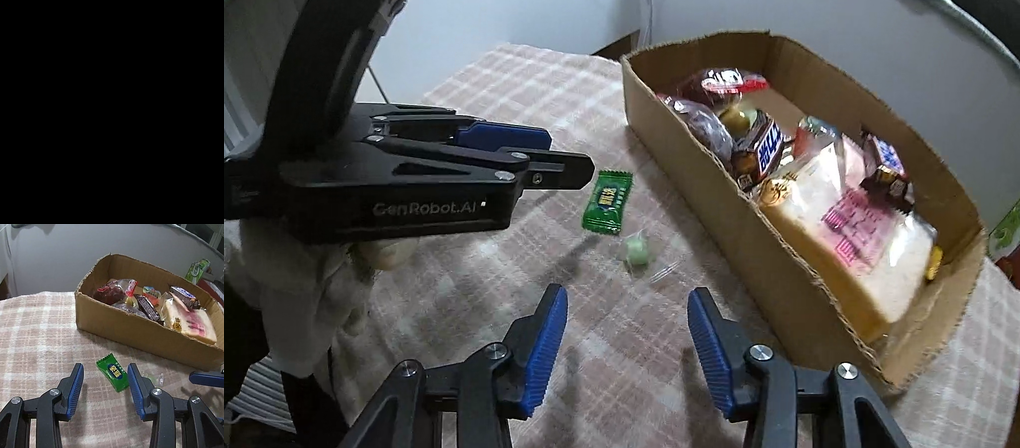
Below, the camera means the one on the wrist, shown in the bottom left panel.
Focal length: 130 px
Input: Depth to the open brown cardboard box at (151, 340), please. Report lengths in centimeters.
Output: Around 16.1 centimeters
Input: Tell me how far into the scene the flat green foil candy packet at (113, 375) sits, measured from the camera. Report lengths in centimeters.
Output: Around 15.4 centimeters
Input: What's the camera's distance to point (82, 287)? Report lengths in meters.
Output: Around 0.154 meters
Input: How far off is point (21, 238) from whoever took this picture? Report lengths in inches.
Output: Around 14.3 inches
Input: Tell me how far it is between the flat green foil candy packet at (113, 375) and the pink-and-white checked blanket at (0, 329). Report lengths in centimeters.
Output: Around 18.9 centimeters
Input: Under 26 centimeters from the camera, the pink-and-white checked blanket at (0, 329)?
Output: Yes
